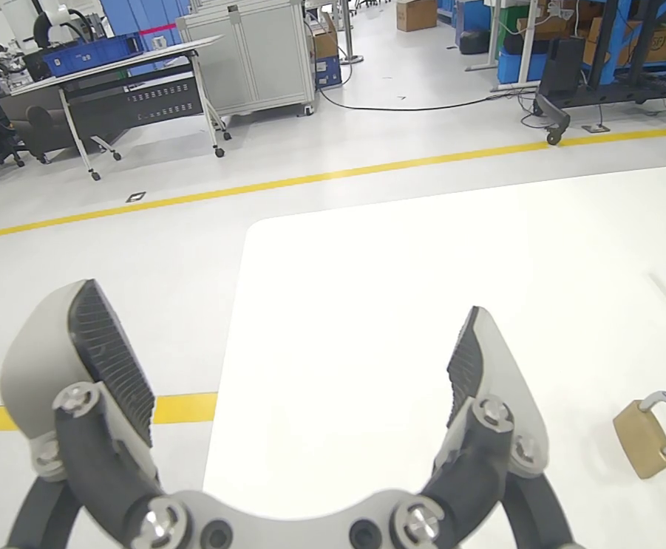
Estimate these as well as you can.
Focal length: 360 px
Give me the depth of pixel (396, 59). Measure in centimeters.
381.3
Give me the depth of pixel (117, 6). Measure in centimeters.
433.5
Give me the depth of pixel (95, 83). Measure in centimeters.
221.3
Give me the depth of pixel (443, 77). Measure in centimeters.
315.8
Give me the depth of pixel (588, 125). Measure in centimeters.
217.3
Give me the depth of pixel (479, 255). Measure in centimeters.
41.8
